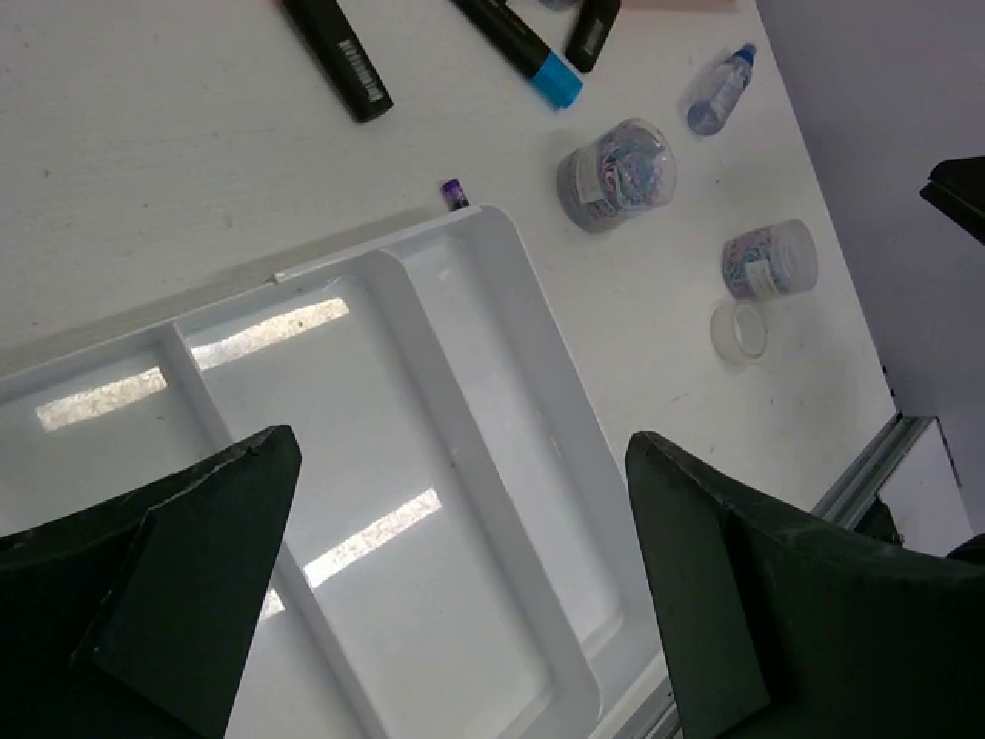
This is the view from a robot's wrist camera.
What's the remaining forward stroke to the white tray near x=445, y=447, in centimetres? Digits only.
9.2
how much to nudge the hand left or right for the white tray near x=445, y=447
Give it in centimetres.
left 1.4
